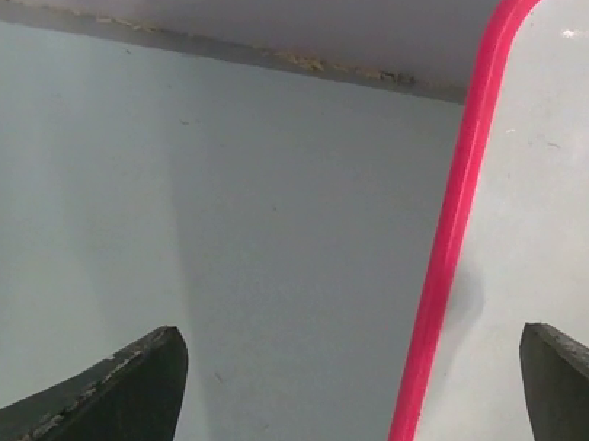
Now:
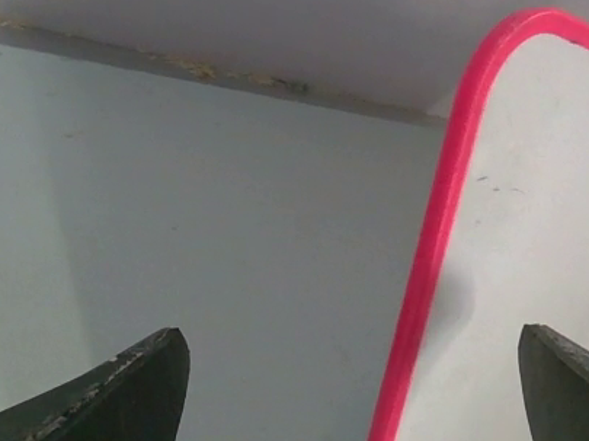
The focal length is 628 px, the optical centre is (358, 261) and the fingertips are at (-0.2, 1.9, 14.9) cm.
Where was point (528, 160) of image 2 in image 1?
[564, 119]
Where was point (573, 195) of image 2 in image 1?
out of view
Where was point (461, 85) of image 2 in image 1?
[482, 43]
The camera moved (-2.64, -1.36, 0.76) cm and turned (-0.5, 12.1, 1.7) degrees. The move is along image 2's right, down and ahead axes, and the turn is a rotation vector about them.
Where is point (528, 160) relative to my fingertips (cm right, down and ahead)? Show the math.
Match in image 1: (564, 119)
Lens distortion: small
Corrected for the turn = (564, 119) rotated by (0.5, -12.1, -1.7) degrees = (421, 116)
Parallax in x = 421 - 528 = -107 px
Pixels from centre = 421 - 358 = 63 px
Depth = (focal length * move right - pixels from centre * move ahead) / parallax = (628 * (-2.64) - 63 * 0.76) / (-107) = (-1657.92 - 47.88) / (-107) = -1705.8 / (-107) = 15.9 cm
Right of the camera = (x - centre x) * depth / focal length = (528 - 358) * 15.9 / 628 = 4.3 cm
Down from the camera = (y - centre y) * depth / focal length = (160 - 261) * 15.9 / 628 = -2.6 cm
From the fingertips = (right, down, depth) - fingertips = (4.3, -2.6, 15.9) - (-0.2, 1.9, 14.9) = (4.5, -4.5, 1.0) cm
Is that point where the fingertips would close? no
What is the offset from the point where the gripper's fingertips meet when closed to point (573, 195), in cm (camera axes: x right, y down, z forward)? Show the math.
Match in image 1: out of view, so can't triangulate
Estimated depth: about 18.0 cm
Right of the camera = (x - centre x) * depth / focal length = (573 - 358) * 18.0 / 628 = 6.2 cm
Down from the camera = (y - centre y) * depth / focal length = (195 - 261) * 18.0 / 628 = -1.9 cm
From the fingertips = (right, down, depth) - fingertips = (6.2, -1.9, 18.0) - (-0.2, 1.9, 14.9) = (6.4, -3.8, 3.1) cm
Is that point where the fingertips would close? no
